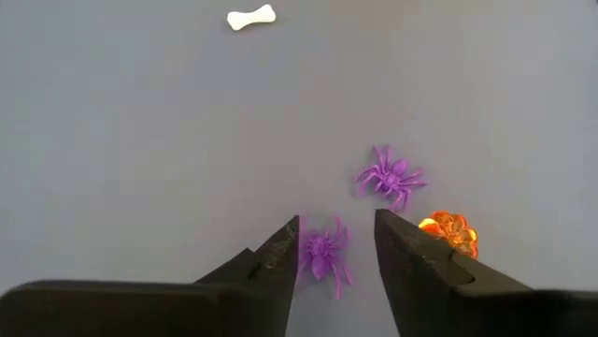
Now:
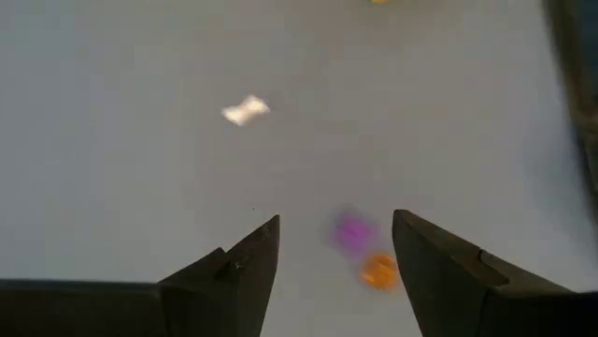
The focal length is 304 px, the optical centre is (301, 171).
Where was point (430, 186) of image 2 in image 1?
[489, 128]
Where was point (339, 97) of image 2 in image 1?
[363, 21]
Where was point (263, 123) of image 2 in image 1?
[266, 32]
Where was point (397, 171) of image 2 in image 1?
[443, 105]
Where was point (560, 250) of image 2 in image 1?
out of view
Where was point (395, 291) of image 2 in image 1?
hidden
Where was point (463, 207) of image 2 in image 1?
[541, 159]
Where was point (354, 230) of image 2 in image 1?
[389, 171]
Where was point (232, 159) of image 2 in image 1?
[217, 63]
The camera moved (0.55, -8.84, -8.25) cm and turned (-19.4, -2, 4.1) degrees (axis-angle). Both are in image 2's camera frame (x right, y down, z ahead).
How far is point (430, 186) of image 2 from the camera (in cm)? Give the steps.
Match in image 1: (489, 128)
Lens distortion: small
Without the rotation = (489, 128) rotated by (19.4, 2, -4.1) degrees = (521, -6)
Parallax in y = -6 − 186 = -192 px
Pixels from centre = -6 − 171 = -177 px
Depth = (focal length × move down − pixels from centre × move ahead) / parallax = (304 × (-8.84) − (-177) × (-8.25)) / (-192) = (-2687.36 − 1460.25) / (-192) = -4147.61 / (-192) = 21.6 cm
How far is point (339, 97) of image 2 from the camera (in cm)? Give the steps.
Match in image 1: (363, 21)
Lens distortion: small
Without the rotation = (363, 21) rotated by (19.4, 2, -4.1) degrees = (375, -149)
Parallax in y = -149 − 97 = -246 px
Pixels from centre = -149 − 171 = -320 px
Depth = (focal length × move down − pixels from centre × move ahead) / parallax = (304 × (-8.84) − (-320) × (-8.25)) / (-246) = (-2687.36 − 2640) / (-246) = -5327.36 / (-246) = 21.7 cm
